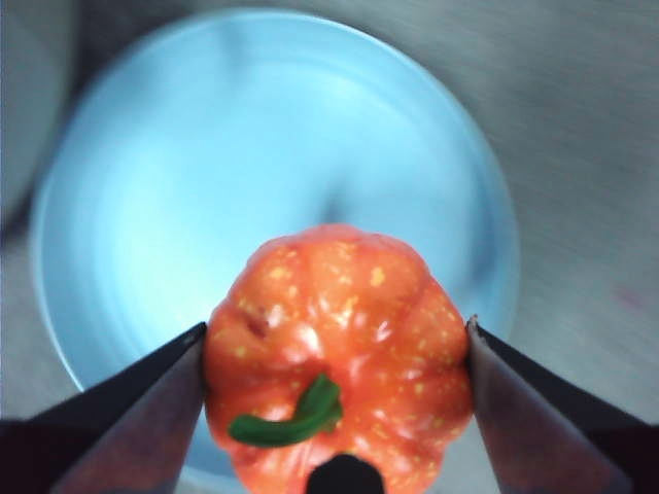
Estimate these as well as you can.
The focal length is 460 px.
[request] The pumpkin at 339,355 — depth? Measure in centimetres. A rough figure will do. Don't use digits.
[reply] Eleven centimetres
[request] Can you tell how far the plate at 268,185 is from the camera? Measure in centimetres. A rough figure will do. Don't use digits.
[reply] Twenty-two centimetres
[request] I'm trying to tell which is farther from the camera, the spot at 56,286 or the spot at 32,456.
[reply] The spot at 56,286
